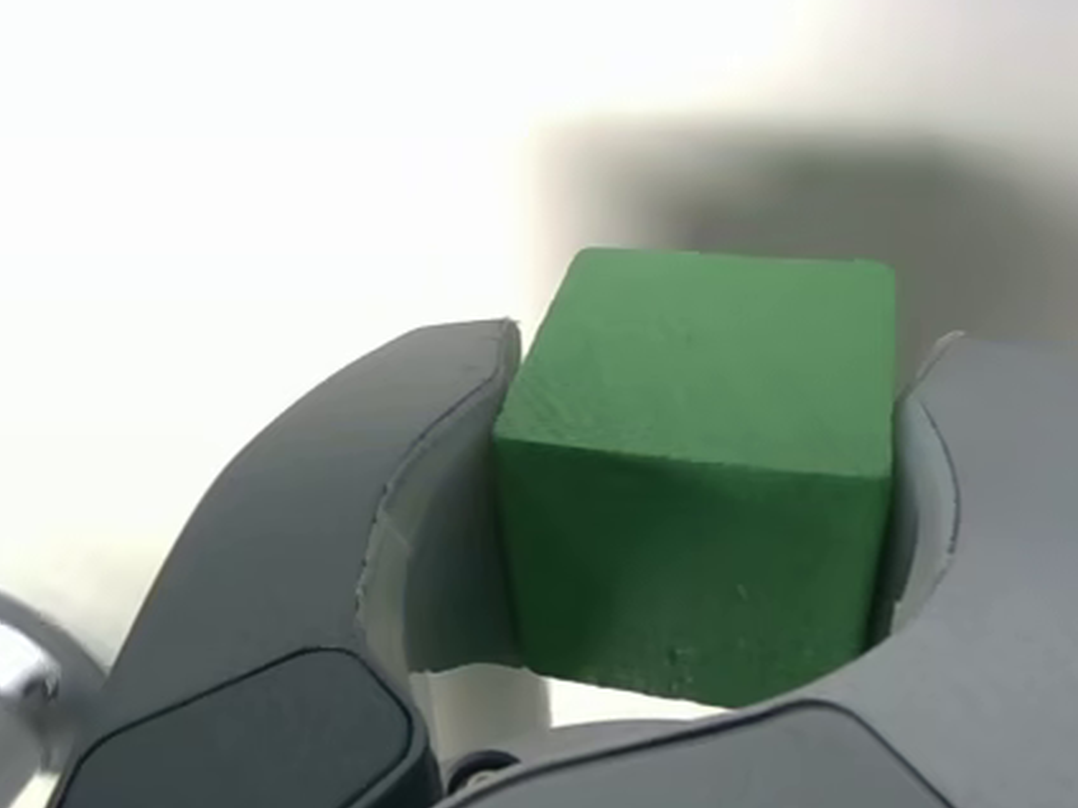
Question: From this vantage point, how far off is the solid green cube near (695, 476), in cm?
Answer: 9.6 centimetres.

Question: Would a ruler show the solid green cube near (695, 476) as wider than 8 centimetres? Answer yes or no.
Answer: No.

